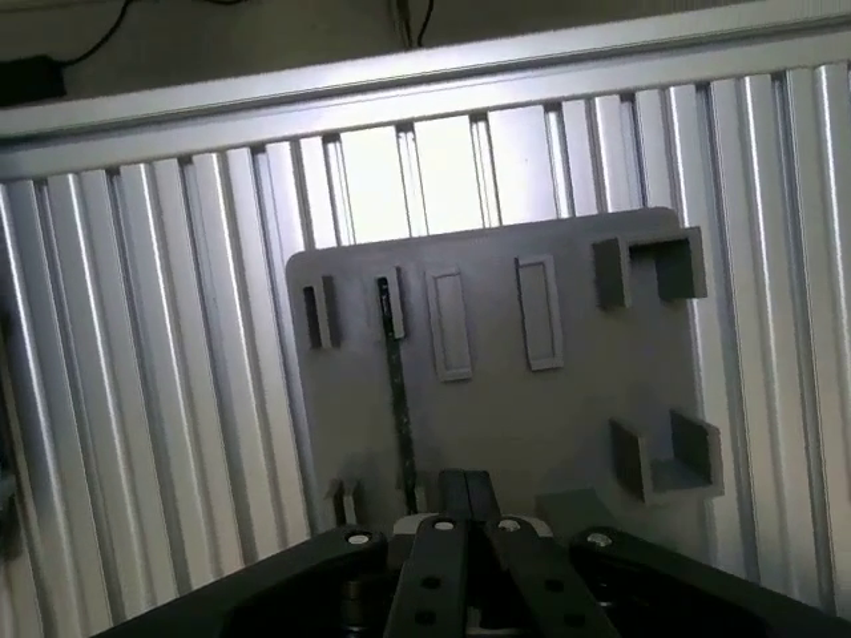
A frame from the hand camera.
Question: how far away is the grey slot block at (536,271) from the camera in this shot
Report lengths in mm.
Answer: 265

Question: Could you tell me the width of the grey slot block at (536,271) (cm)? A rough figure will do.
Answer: 2

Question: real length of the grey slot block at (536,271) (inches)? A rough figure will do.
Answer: 2

